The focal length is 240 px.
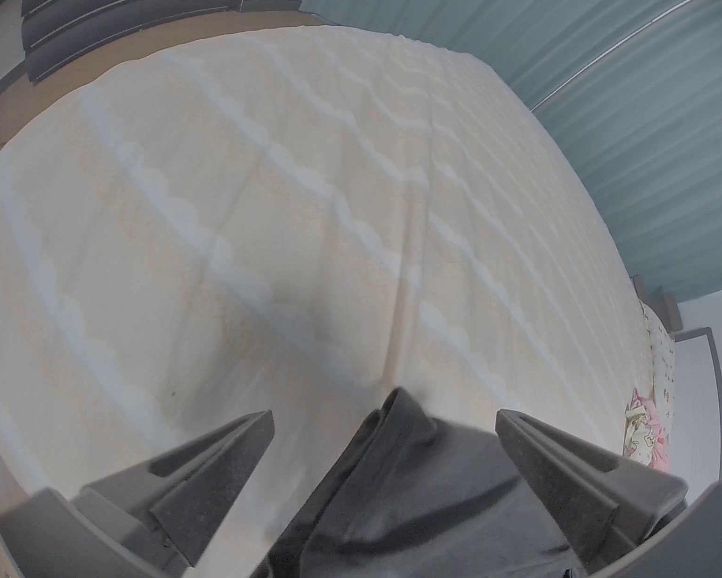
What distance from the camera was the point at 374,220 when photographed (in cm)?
16.7

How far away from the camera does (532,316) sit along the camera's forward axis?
0.219 metres

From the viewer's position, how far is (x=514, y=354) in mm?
189

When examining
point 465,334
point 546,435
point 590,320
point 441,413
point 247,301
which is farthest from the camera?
point 590,320

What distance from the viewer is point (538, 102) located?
0.870 meters

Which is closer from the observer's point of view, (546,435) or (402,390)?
(546,435)

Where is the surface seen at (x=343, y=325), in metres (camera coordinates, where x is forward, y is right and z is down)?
(0.133, -0.010, 0.020)

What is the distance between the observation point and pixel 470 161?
0.877ft

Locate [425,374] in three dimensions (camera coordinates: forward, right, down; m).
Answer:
(0.144, 0.040, 0.054)

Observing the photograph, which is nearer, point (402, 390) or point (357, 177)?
point (402, 390)

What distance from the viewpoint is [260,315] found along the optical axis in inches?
4.55

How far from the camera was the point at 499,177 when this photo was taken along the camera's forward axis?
29.2 centimetres

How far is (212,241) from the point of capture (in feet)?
0.379

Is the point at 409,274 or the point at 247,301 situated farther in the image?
the point at 409,274

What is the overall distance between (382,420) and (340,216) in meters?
0.125

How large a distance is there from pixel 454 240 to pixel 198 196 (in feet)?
0.618

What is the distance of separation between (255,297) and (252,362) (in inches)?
1.23

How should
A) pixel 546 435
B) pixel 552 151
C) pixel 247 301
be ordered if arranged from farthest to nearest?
1. pixel 552 151
2. pixel 247 301
3. pixel 546 435

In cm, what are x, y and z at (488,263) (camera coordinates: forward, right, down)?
(20.9, 11.8, -2.4)

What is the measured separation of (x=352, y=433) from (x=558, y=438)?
0.095 m

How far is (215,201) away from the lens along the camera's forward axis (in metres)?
0.123

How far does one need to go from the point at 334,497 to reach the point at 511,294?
0.723 ft

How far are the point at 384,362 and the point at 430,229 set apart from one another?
11.4 cm
